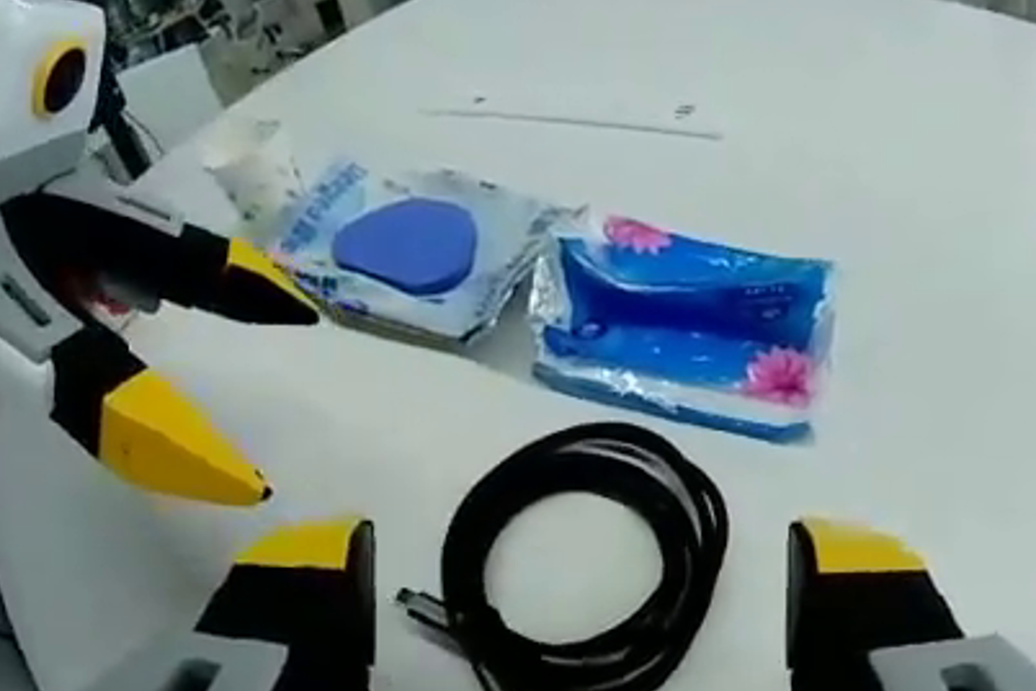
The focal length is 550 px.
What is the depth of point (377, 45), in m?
0.755
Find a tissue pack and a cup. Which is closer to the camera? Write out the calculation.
Tissue pack: pixel (697, 326), depth ≈ 24.5 cm
Cup: pixel (253, 158), depth ≈ 32.0 cm
Compare the depths: 24.5 < 32.0
Answer: tissue pack
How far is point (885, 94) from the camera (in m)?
0.411
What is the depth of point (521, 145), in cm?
42.0
